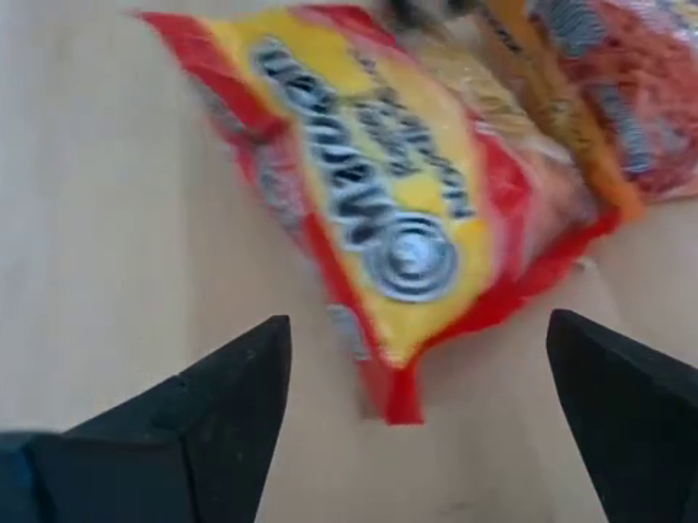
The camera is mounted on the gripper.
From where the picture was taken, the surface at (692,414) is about 6.2 centimetres away.
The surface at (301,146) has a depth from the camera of 12.7 centimetres.
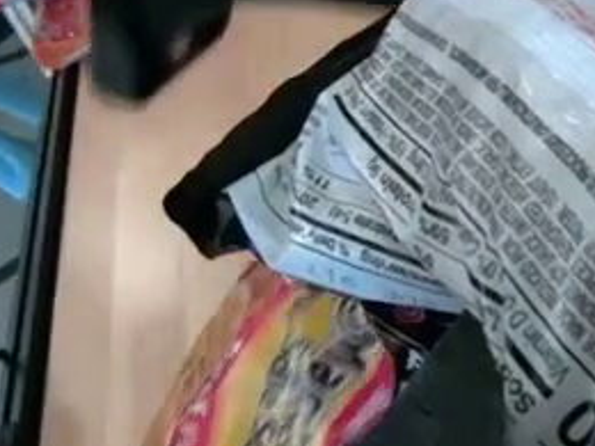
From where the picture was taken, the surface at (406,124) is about 9.9 centimetres away.
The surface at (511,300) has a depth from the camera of 8.1 centimetres.
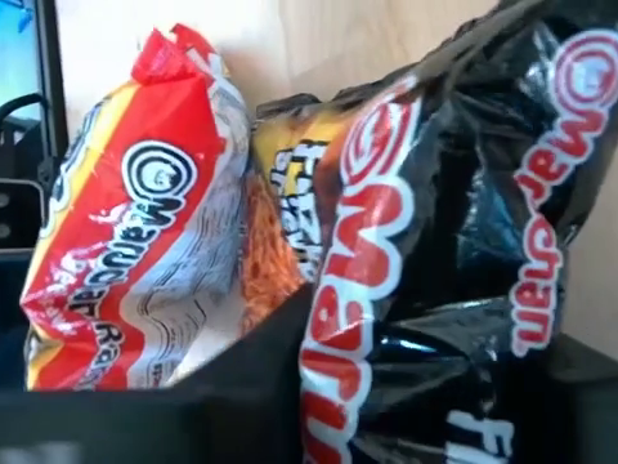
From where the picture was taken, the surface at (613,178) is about 9.4 centimetres away.
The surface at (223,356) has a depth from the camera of 6.8 centimetres.
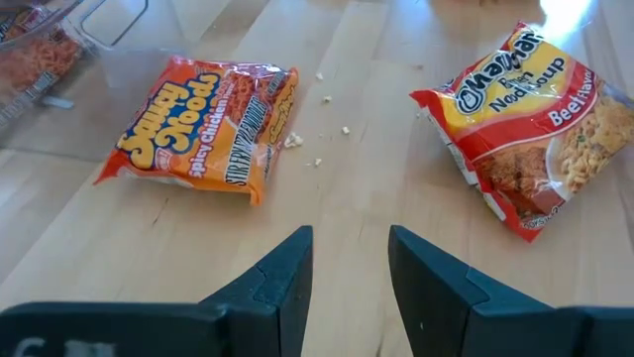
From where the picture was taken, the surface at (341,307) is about 18.4 centimetres away.
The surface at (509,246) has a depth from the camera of 19.7 centimetres.
